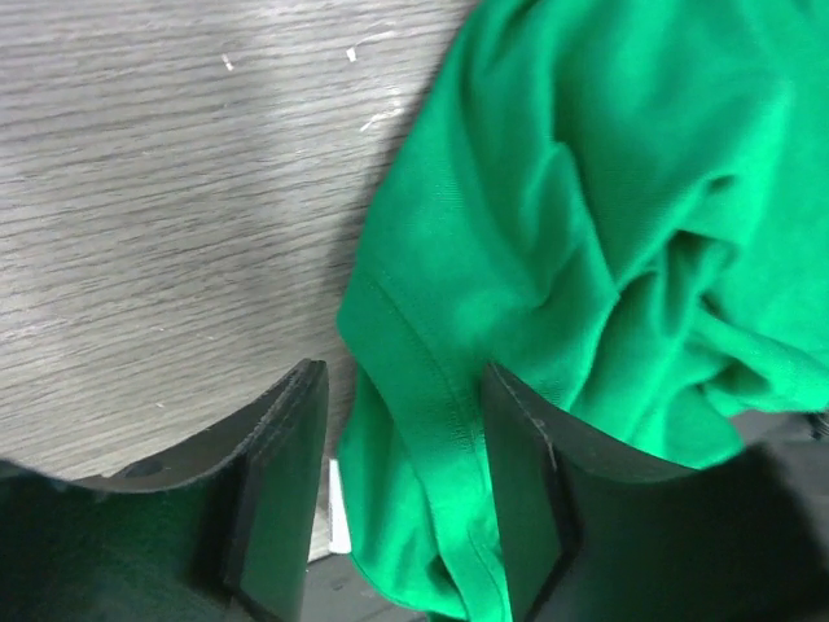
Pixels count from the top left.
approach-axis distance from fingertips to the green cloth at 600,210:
1.1 inches.
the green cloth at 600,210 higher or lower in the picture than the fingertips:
Higher.
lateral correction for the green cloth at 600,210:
Right.
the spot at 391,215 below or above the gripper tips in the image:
Above.
